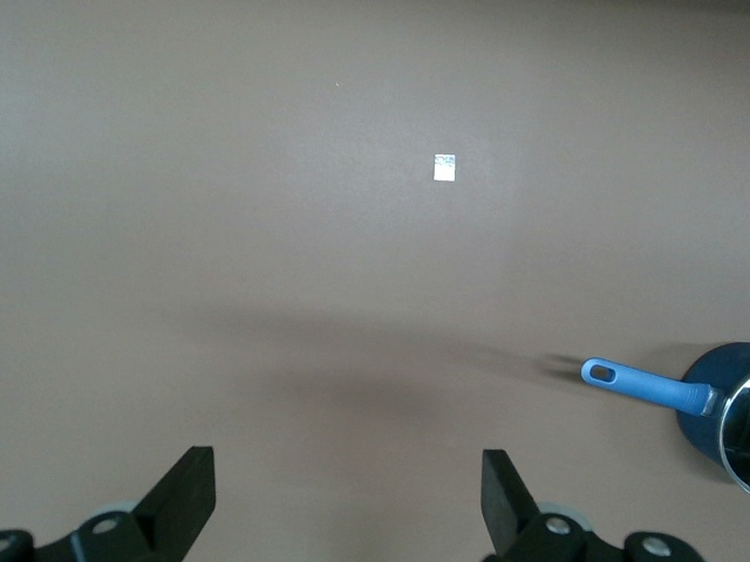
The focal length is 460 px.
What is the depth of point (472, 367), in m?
0.574
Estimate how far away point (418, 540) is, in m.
0.606
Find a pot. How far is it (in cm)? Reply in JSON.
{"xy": [718, 403], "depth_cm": 50.0}
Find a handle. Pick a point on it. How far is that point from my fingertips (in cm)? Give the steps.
Where the fingertips would meet: at (350, 457), depth ≈ 16.4 cm
Handle: at (639, 383), depth ≈ 48.1 cm
Ahead = object depth − fingertip depth = 48.1 − 16.4 = 31.7 cm
Right of the fingertips ≈ 28.8 cm
Down from the fingertips ≈ 4.2 cm
Straight-line distance = √(ahead² + right² + down²) = √(31.7² + 28.8² + 4.2²) = 43.0 cm
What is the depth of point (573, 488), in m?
0.593
